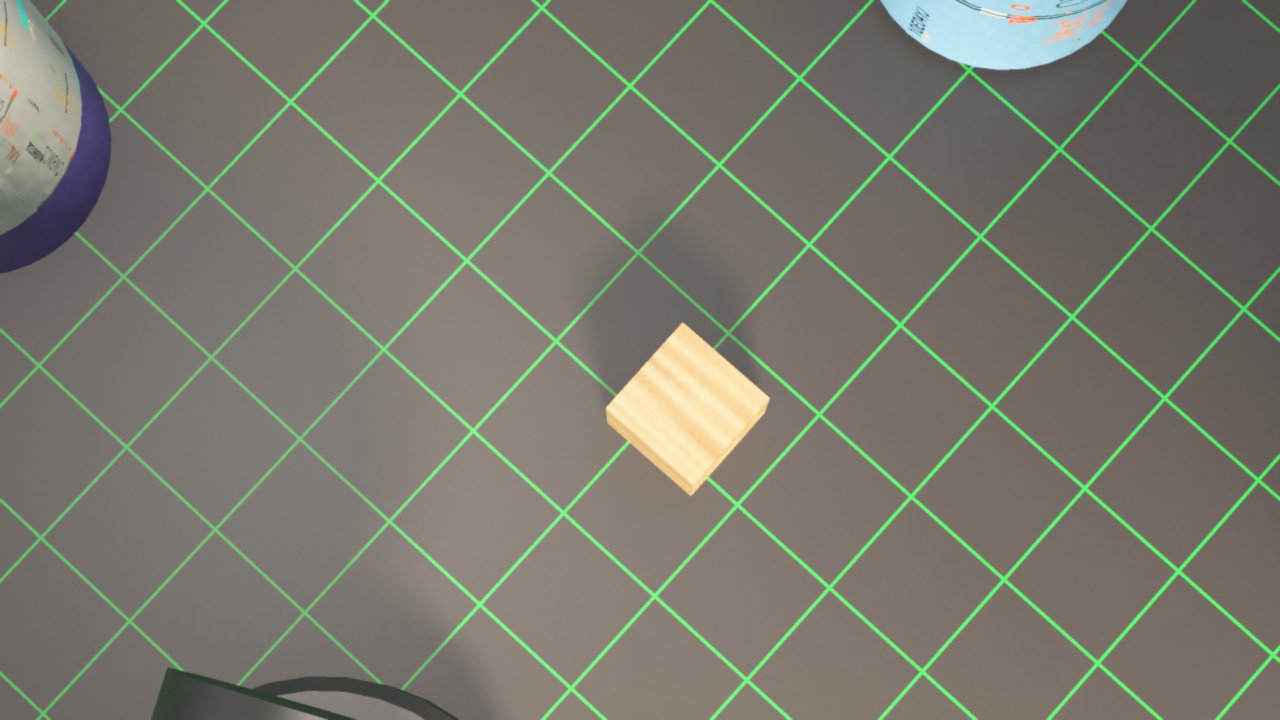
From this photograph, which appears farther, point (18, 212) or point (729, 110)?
point (729, 110)

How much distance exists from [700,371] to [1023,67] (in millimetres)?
134

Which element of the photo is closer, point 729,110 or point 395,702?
point 395,702

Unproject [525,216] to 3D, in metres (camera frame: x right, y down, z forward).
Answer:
(-0.033, -0.042, 0.736)

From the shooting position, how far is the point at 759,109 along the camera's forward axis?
0.741 metres

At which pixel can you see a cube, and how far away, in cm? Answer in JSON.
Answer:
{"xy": [686, 409], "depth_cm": 69.6}

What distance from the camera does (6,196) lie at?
2.199 ft

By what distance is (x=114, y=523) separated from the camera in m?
0.723

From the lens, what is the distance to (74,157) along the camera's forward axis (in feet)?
2.297

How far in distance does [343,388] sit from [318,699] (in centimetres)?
9.6

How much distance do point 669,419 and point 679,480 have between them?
2.3 cm

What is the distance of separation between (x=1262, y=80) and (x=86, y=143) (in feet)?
1.110

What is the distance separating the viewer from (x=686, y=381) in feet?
2.286

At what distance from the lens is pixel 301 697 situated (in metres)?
0.681

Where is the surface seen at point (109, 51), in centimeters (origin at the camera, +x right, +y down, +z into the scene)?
(-15.5, -9.0, 74.4)

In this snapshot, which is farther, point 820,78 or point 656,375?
point 820,78

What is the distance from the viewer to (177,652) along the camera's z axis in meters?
0.718

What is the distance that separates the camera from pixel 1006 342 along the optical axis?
73.1cm
